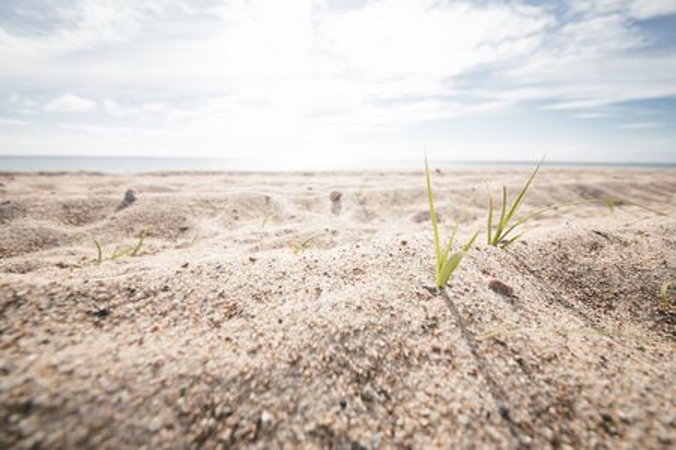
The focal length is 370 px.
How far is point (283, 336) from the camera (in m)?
0.286
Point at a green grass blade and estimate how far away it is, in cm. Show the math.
Position in the image: (431, 209)
Edge pixels: (425, 156), (437, 261)
Size in pixels = sqrt((437 - 425)**2 + (261 - 156)**2) = 106 px
Physical size ~ 10.5 cm
Distance = focal length * physical size / size in pixels = 370 * 10.5 / 106 = 36.7 cm
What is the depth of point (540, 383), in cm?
26.5
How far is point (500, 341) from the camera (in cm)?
29.8
